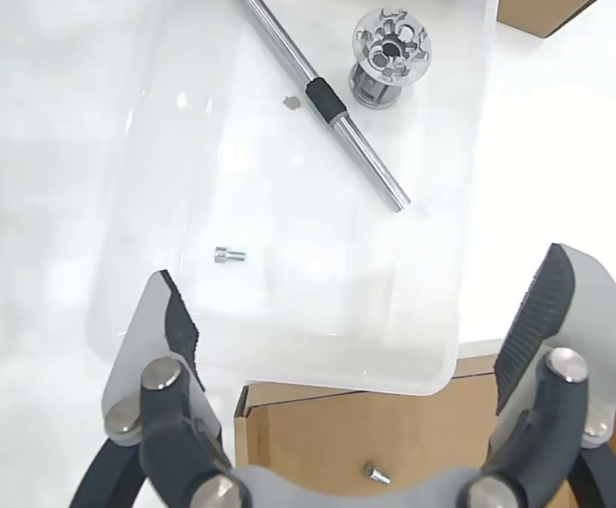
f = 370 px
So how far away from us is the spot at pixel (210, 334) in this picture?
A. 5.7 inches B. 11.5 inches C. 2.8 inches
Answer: B.
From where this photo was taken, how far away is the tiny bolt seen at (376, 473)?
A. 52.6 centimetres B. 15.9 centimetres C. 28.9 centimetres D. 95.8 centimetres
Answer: C.
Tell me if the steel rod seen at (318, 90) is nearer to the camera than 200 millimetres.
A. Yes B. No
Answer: B.
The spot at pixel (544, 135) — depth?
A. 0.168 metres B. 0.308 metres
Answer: B.
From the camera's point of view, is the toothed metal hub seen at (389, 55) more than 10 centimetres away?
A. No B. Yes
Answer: B.
